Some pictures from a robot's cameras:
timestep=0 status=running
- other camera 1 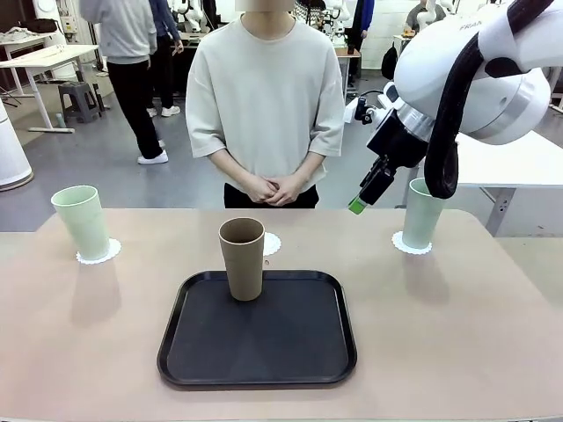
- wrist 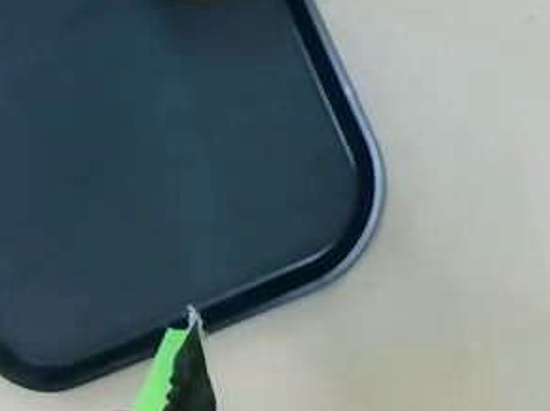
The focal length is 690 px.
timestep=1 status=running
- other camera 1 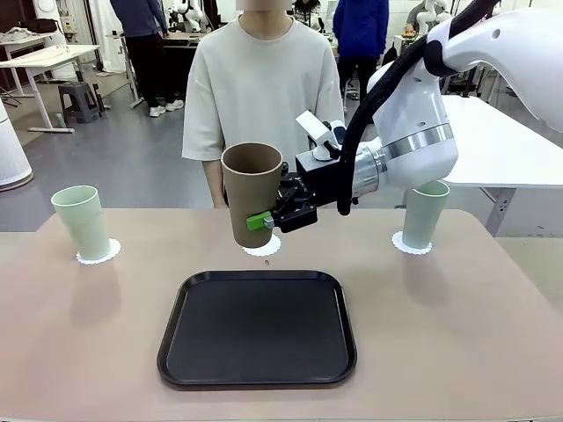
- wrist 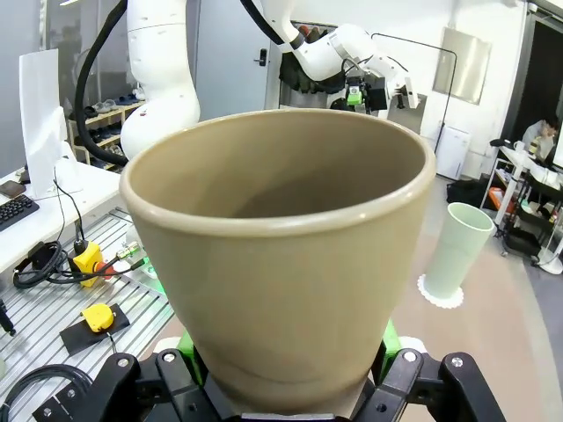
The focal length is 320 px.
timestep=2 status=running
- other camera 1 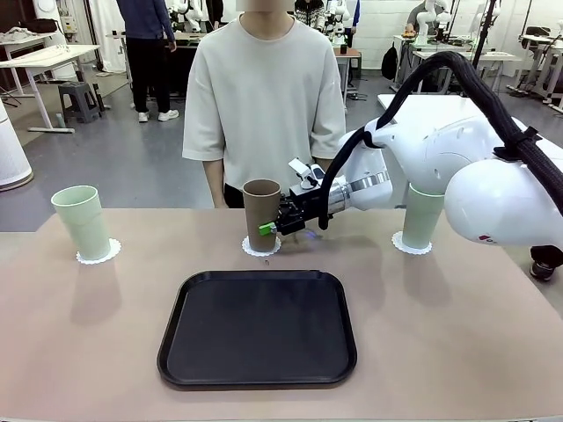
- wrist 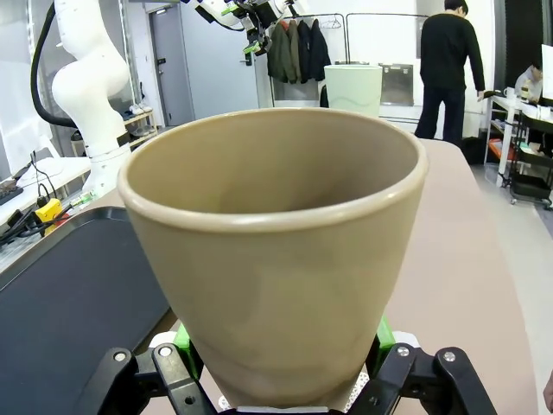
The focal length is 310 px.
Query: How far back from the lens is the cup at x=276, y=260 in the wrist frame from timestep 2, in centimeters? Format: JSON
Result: {"estimate_cm": 5.7}
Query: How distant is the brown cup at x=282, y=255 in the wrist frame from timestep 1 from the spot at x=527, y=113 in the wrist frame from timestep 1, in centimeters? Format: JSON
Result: {"estimate_cm": 436.8}
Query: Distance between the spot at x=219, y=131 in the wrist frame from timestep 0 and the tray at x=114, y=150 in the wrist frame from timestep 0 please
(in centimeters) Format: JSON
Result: {"estimate_cm": 6.2}
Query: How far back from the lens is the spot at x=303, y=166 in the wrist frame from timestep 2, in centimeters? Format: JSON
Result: {"estimate_cm": 11.8}
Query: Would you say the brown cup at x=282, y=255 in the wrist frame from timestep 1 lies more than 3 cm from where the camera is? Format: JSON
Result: {"estimate": true}
